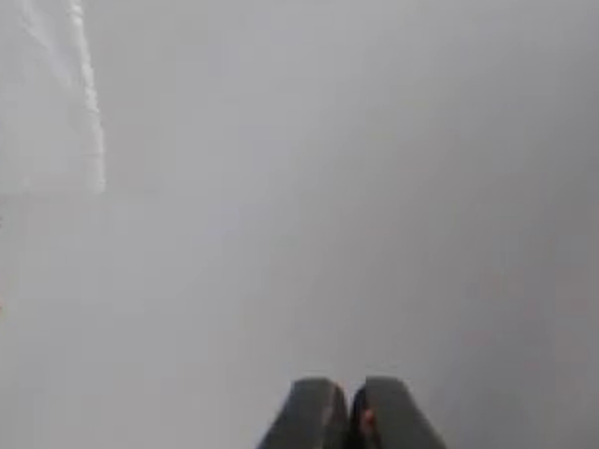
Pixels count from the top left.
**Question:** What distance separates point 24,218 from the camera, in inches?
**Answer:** 25.6 inches

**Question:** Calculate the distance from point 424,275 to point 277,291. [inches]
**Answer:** 4.1 inches

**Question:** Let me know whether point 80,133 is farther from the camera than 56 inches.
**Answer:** no

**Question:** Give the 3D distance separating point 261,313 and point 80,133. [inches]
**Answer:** 6.9 inches

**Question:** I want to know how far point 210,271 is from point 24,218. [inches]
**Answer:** 5.0 inches

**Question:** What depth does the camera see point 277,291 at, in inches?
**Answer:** 26.8 inches

